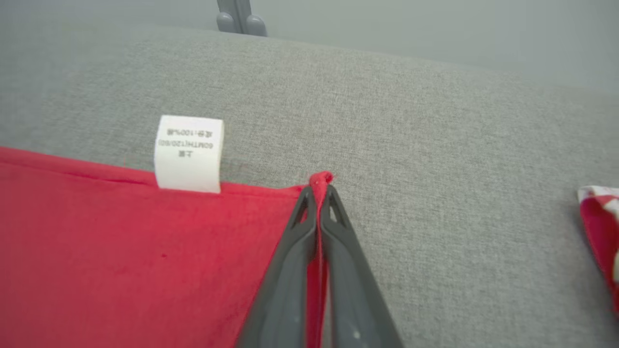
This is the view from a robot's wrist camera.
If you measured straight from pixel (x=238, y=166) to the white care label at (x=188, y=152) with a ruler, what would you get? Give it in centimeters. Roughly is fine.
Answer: 4 centimeters
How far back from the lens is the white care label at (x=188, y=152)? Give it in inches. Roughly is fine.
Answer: 4 inches
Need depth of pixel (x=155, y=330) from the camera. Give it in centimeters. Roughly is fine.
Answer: 9 centimeters
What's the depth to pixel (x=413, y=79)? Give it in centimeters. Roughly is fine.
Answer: 20 centimeters
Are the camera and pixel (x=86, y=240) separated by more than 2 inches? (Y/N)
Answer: Y
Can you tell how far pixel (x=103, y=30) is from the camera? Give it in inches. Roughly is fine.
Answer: 9 inches
